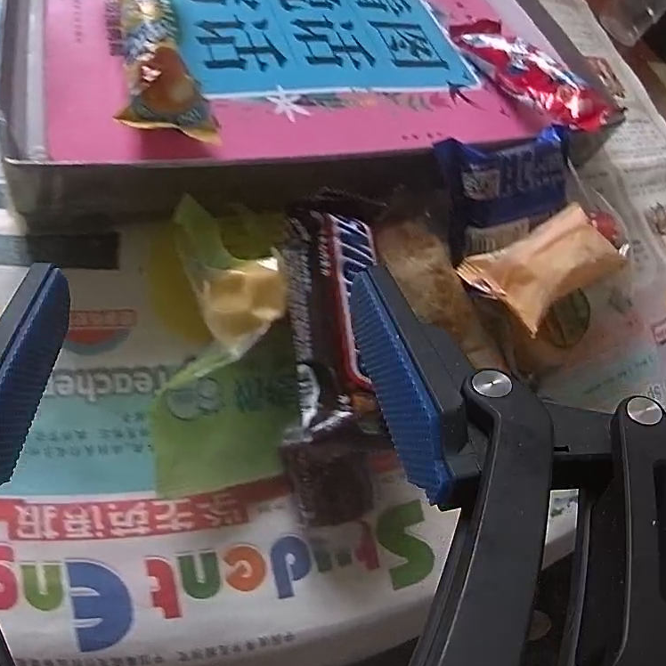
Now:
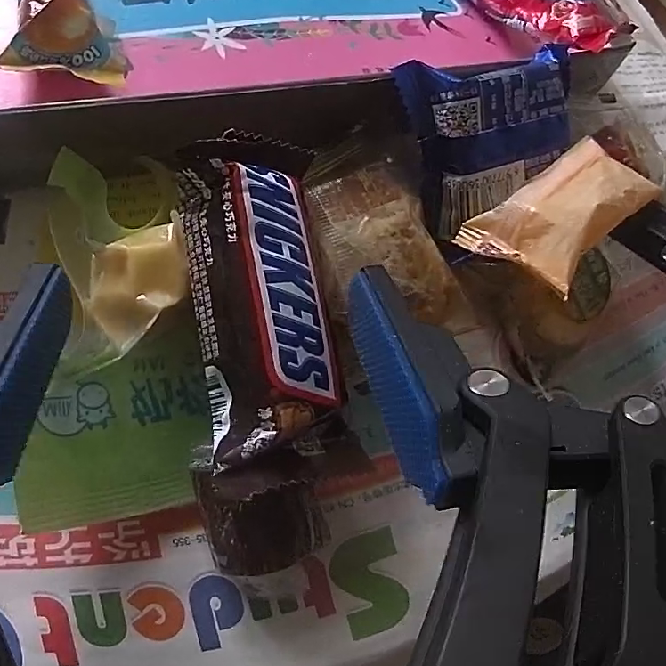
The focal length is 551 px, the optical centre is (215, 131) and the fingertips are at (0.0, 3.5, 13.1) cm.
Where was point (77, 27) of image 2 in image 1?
[183, 92]
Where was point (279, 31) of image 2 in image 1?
[336, 100]
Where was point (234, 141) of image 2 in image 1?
[328, 198]
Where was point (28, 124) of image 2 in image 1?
[161, 176]
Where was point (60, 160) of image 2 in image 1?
[183, 204]
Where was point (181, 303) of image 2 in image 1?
[283, 318]
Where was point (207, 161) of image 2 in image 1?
[308, 213]
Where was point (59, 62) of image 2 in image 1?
[169, 121]
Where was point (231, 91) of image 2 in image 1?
[315, 157]
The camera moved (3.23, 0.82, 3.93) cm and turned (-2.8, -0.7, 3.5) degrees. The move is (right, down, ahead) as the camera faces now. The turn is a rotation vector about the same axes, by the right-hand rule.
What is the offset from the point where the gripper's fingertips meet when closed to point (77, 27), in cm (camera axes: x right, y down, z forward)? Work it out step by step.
Match in image 1: (183, 92)
Lens distortion: small
Corrected for the turn = (183, 92) rotated by (2.8, 0.7, -3.5) degrees = (186, 67)
Parallax in x = 186 - 77 = 109 px
Pixels from centre = 186 - 215 = -29 px
Depth = (focal length * move right - pixels from centre * move ahead) / parallax = (551 * 3.23 - (-29) * 3.93) / 109 = (1779.73 - (-113.97)) / 109 = 1893.7 / 109 = 17.4 cm
Right of the camera ~ -4.5 cm
Down from the camera ~ -3.4 cm
From the fingertips = (right, down, depth) - fingertips = (-4.5, -3.4, 17.4) - (0.0, 3.5, 13.1) = (-4.5, -6.9, 4.3) cm
Would the fingertips close on that exact spot? no
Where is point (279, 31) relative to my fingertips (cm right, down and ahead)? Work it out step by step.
Match in image 1: (336, 100)
Lens distortion: small
Corrected for the turn = (336, 100) rotated by (2.8, 0.7, -3.5) degrees = (341, 65)
Parallax in x = 341 - 279 = 62 px
Pixels from centre = 341 - 215 = 126 px
Depth = (focal length * move right - pixels from centre * move ahead) / parallax = (551 * 3.23 - 126 * 3.93) / 62 = (1779.73 - 495.18) / 62 = 1284.55 / 62 = 20.7 cm
Right of the camera = (x - centre x) * depth / focal length = (279 - 215) * 20.7 / 551 = 2.4 cm
Down from the camera = (y - centre y) * depth / focal length = (31 - 131) * 20.7 / 551 = -3.8 cm
From the fingertips = (right, down, depth) - fingertips = (2.4, -3.8, 20.7) - (0.0, 3.5, 13.1) = (2.4, -7.3, 7.6) cm
Would the fingertips close on that exact spot? no
